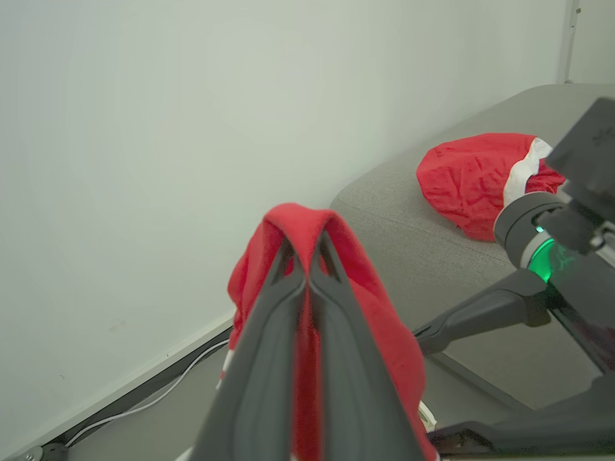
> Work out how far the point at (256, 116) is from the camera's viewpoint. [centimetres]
60.6
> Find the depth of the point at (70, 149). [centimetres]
43.5
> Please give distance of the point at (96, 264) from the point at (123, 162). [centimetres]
17.7
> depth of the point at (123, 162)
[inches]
19.1
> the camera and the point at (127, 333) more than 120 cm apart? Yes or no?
No.
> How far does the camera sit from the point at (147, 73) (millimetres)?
464
